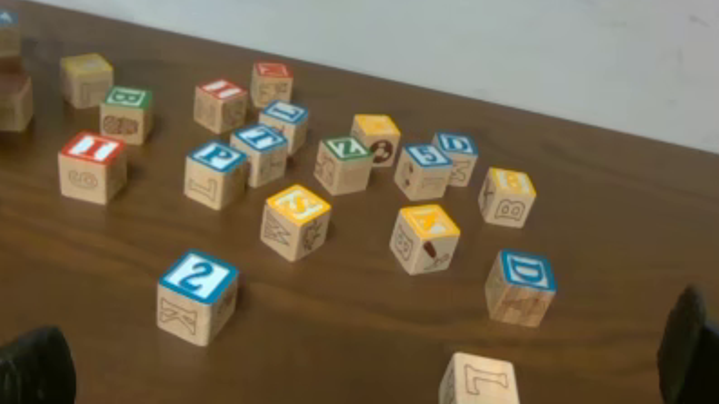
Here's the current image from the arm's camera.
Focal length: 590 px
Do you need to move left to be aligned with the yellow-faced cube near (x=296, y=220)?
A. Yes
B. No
A.
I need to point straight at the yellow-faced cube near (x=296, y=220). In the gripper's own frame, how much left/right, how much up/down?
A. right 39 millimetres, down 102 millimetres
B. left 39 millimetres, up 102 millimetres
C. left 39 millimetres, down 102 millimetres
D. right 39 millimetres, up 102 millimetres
C.
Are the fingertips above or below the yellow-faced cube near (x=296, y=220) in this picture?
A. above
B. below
B.
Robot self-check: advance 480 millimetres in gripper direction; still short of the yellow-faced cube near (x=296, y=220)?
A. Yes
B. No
B.
